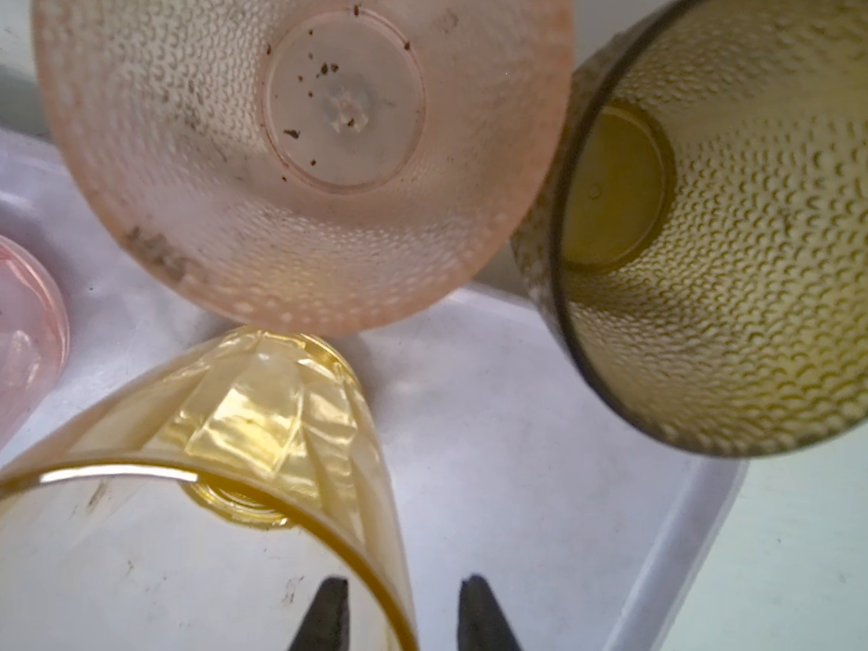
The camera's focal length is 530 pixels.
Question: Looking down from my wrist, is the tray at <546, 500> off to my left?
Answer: No.

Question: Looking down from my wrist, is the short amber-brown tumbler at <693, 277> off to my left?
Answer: No.

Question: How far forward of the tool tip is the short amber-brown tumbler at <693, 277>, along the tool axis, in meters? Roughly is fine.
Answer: 0.06m.

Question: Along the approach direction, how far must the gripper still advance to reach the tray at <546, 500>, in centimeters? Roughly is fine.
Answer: 7cm.

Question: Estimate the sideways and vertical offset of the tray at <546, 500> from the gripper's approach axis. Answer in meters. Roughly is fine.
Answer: Right 0.05m / down 0.05m.

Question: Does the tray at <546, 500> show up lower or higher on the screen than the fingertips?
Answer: Higher.

